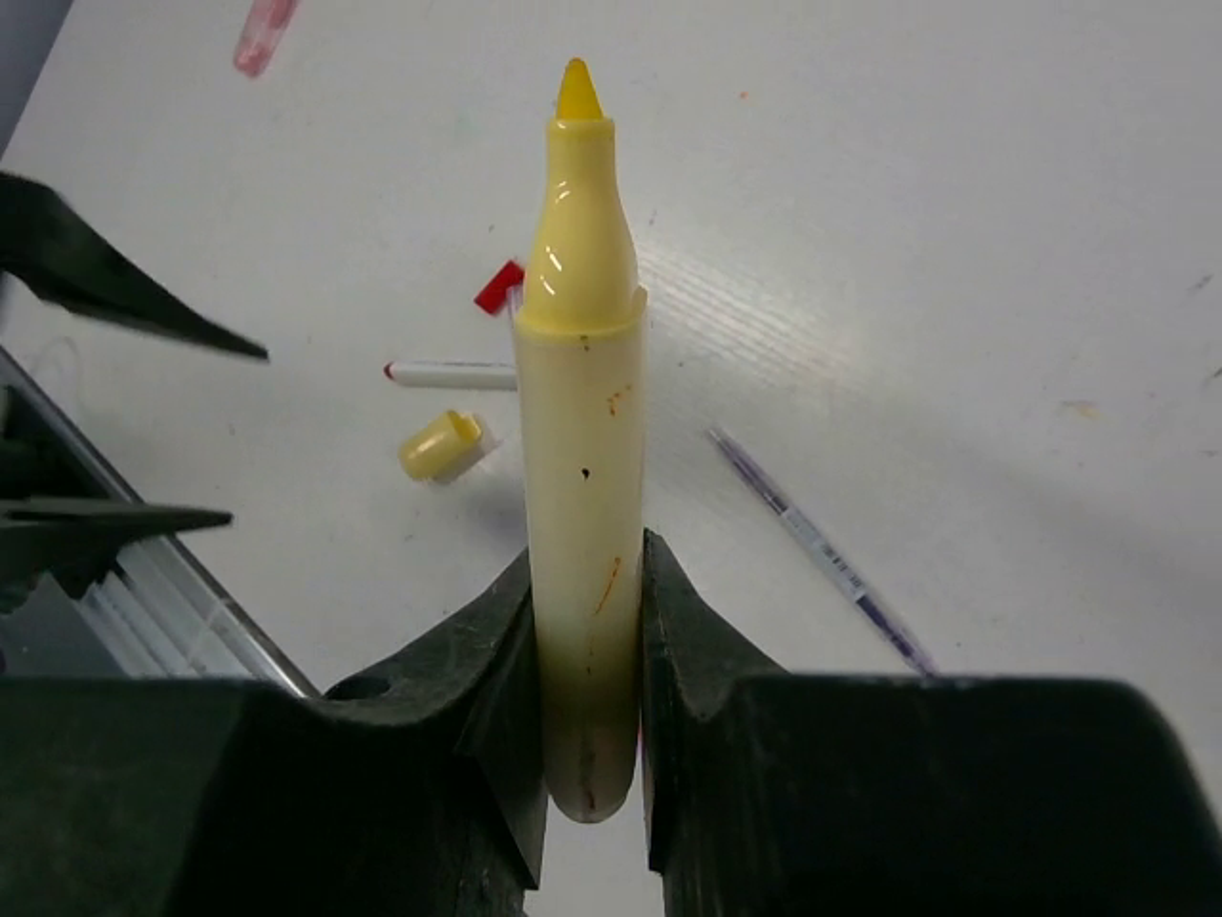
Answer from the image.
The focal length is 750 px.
**What size is the yellow cap seen at (434, 449) along its longest edge in cm?**
4.5 cm.

**open gripper how much for the yellow cap seen at (434, 449) in cm?**
2.5 cm.

**Say the depth of the stubby yellow pen seen at (579, 323). Use cm.**
7.8 cm.

**Which object has the greater depth, the yellow cap seen at (434, 449) or the blue pen seen at (799, 526)?**
The yellow cap.

